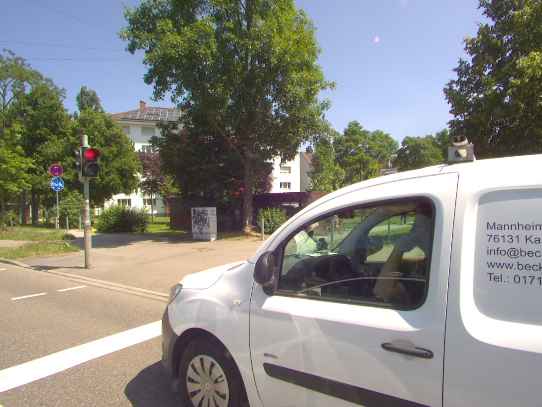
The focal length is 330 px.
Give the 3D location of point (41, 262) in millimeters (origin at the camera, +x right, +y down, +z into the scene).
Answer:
(-6584, 1638, 9849)

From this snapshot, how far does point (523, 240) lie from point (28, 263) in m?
11.7

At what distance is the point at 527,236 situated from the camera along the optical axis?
135 centimetres

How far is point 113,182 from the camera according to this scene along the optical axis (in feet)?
95.7

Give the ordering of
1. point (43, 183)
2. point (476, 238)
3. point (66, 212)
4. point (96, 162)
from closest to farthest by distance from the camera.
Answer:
point (476, 238)
point (96, 162)
point (66, 212)
point (43, 183)

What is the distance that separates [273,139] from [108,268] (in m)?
9.62

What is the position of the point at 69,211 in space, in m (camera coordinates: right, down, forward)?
(-15.27, 0.59, 26.03)

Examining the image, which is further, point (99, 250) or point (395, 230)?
point (99, 250)

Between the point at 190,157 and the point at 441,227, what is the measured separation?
1669 centimetres

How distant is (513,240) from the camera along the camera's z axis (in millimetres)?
1367

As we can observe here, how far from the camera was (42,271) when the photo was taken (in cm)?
872

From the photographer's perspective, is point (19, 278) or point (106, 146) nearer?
point (19, 278)

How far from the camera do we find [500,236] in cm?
140

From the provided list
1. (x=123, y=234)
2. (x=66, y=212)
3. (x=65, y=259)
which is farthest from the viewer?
(x=66, y=212)

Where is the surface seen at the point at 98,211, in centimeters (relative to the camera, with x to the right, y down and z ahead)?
(-1016, 46, 2014)

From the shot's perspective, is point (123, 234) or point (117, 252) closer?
point (117, 252)

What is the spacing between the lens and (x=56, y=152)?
3251cm

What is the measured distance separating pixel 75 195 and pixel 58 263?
1956 centimetres

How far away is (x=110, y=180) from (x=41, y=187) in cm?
1122

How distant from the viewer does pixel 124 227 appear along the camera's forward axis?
66.3ft

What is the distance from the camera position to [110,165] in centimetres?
2989

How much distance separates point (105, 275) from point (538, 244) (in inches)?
332

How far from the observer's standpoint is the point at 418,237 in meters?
1.85
